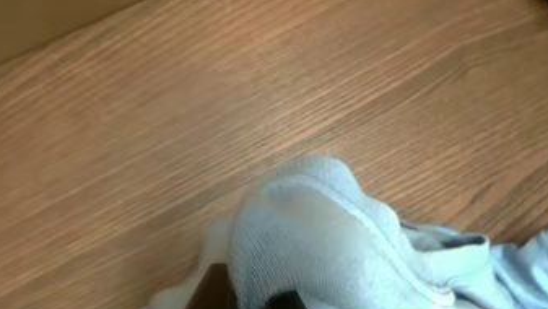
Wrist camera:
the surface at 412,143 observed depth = 40.5 centimetres
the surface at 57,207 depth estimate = 38.2 centimetres
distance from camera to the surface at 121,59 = 40.8 centimetres
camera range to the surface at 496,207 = 39.9 centimetres
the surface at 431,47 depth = 42.3 centimetres
